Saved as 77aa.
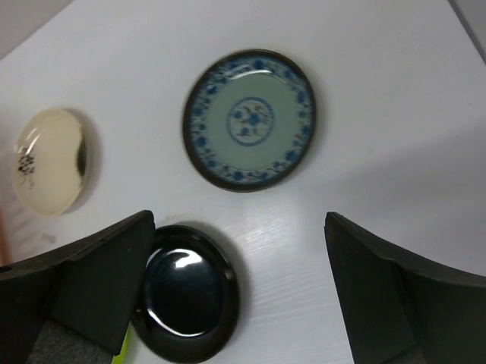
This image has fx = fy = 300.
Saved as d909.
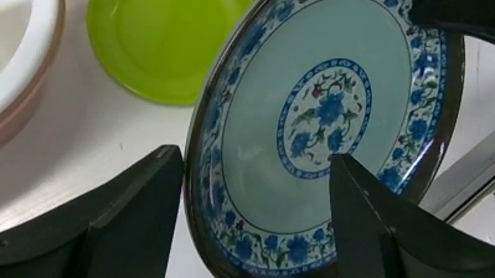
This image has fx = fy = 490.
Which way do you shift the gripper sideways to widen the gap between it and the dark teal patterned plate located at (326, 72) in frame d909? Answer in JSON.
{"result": "left"}
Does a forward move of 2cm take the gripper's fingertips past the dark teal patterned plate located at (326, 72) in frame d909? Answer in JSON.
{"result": false}
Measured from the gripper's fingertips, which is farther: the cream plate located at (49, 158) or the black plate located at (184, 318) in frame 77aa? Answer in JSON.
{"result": "cream plate"}
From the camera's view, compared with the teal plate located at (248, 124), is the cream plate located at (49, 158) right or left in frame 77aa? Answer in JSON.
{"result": "left"}
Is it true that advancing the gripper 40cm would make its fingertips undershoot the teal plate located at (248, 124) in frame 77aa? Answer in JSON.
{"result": false}
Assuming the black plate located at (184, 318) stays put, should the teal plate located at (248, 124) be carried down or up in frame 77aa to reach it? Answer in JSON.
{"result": "down"}
